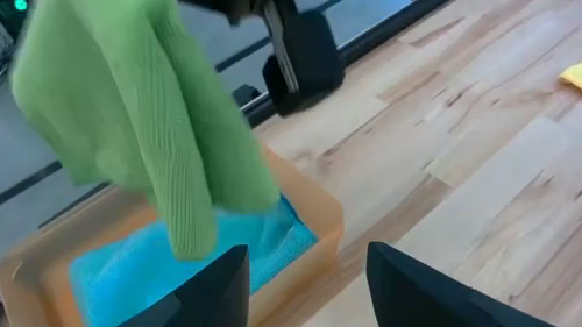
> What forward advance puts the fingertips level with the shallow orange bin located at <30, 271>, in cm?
21.0 cm
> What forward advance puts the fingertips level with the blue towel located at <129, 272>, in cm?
19.5 cm
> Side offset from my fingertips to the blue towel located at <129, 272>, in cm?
13.7 cm to the left
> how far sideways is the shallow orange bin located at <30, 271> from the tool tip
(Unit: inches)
9.4 in to the left
